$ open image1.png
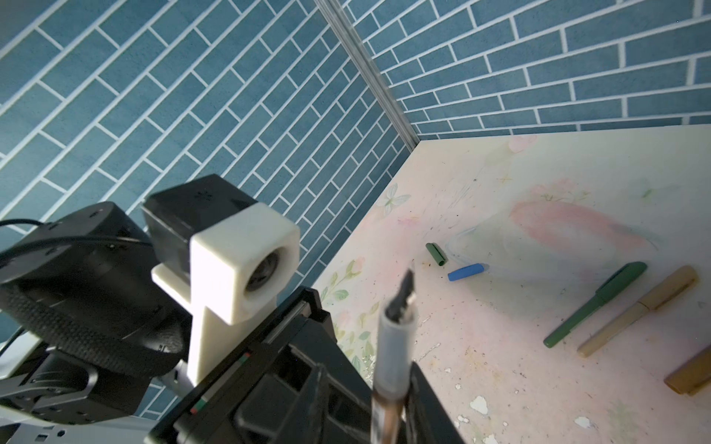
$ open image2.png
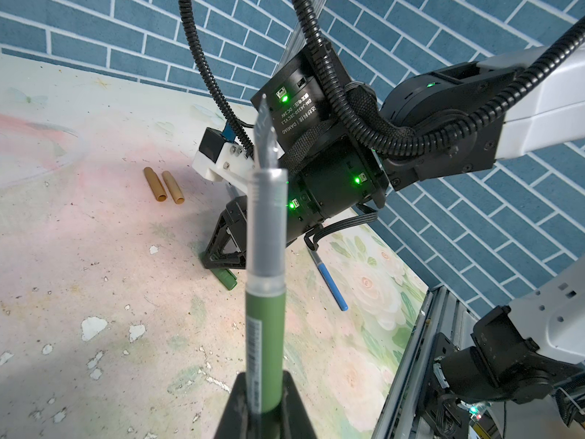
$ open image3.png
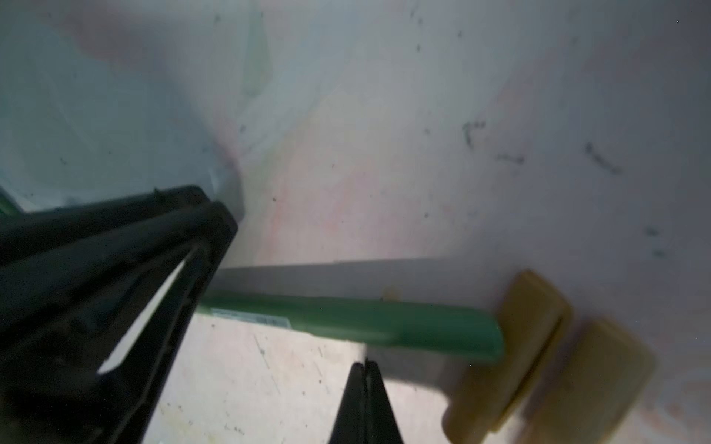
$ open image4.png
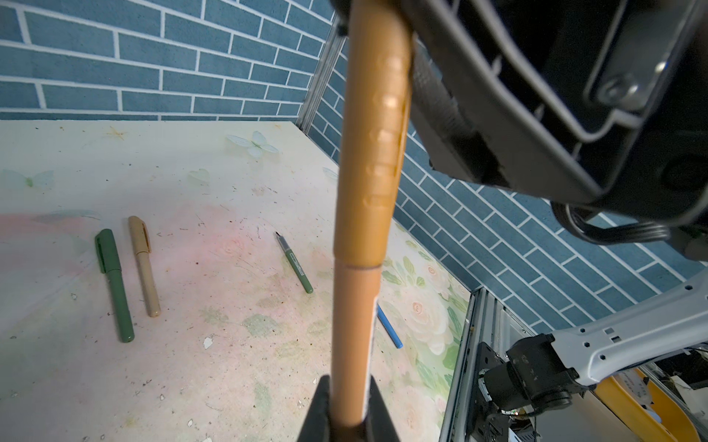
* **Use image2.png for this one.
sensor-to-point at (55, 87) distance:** 37cm
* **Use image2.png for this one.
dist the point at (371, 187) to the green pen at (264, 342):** 16cm
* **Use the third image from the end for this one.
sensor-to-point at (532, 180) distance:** 57cm
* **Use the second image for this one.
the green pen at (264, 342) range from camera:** 6cm
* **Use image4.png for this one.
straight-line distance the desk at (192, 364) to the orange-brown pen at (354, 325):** 29cm
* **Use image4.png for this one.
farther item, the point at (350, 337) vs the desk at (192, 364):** the desk at (192, 364)
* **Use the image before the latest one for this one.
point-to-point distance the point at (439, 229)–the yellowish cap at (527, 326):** 3cm
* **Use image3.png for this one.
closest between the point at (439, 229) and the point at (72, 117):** the point at (439, 229)
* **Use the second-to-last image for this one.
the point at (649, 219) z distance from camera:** 6cm
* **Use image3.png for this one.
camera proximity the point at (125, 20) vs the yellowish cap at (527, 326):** the yellowish cap at (527, 326)
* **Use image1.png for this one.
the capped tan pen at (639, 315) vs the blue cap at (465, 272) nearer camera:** the capped tan pen
